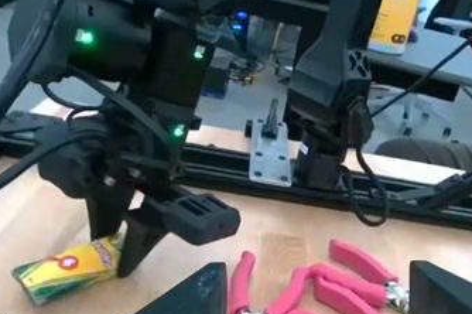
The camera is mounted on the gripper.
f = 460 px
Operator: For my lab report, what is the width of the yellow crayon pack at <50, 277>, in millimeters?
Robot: Roughly 33 millimeters.
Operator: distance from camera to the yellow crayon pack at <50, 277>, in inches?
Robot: It's roughly 13.8 inches from the lens.
